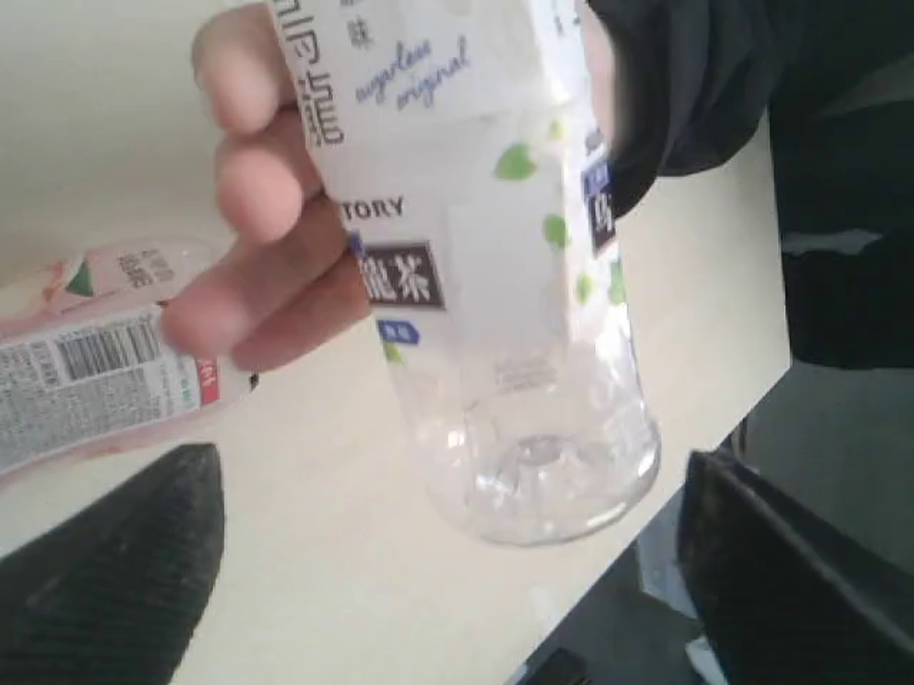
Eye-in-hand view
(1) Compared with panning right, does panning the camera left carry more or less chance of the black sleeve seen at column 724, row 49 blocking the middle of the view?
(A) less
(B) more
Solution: A
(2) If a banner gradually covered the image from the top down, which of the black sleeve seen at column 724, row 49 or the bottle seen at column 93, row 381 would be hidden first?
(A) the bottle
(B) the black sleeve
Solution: B
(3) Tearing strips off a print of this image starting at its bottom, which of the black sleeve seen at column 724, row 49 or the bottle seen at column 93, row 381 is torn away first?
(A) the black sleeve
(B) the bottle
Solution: B
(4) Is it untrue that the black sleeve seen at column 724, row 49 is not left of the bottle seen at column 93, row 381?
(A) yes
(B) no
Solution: B
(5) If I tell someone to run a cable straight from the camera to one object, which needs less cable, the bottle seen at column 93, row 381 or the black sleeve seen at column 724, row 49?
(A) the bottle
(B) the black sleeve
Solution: A
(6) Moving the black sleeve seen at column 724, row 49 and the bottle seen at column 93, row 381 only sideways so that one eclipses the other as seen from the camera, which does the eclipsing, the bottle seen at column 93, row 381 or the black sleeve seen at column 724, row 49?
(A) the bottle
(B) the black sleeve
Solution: A
